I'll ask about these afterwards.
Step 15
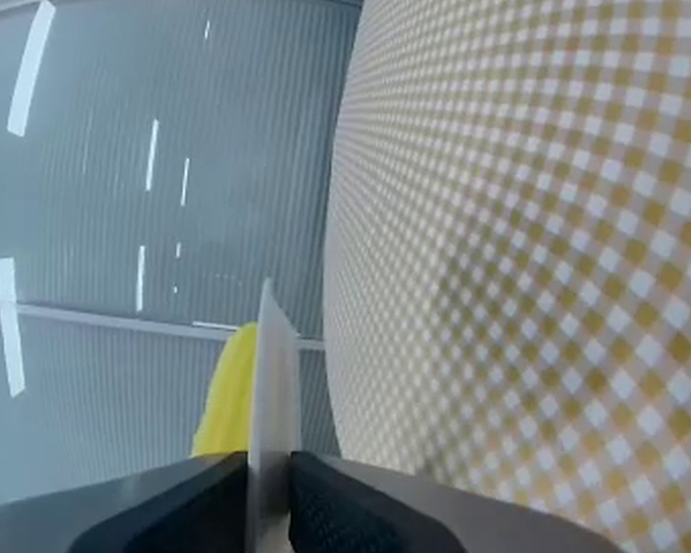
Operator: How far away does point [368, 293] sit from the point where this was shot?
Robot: Depth: 0.444 metres.
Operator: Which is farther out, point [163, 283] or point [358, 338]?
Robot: Point [163, 283], I'd say.
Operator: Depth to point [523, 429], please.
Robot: Somewhere near 0.170 metres.
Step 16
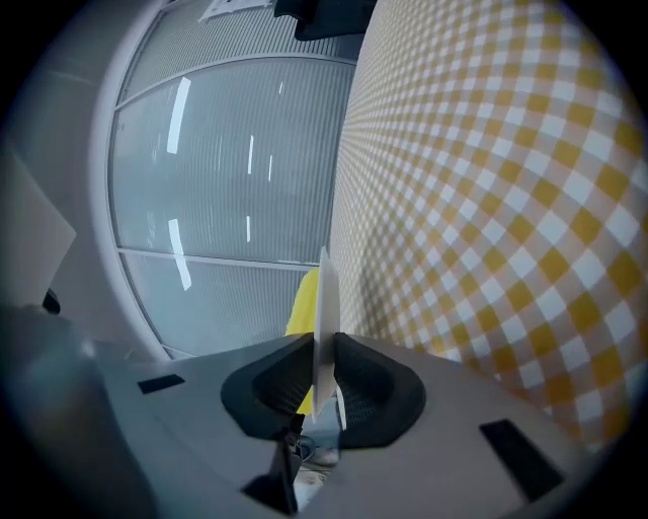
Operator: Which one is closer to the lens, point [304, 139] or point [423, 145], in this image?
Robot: Point [423, 145] is closer to the camera.
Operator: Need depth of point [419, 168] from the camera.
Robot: About 0.111 metres.
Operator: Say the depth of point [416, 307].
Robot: Approximately 0.109 metres.
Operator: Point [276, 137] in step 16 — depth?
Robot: Point [276, 137] in step 16 sits about 0.532 metres away.
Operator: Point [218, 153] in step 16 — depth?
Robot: It's about 0.524 metres away.
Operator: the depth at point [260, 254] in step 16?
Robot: Looks like 0.739 metres.
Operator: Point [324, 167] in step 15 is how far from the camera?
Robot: Roughly 0.828 metres from the viewpoint.
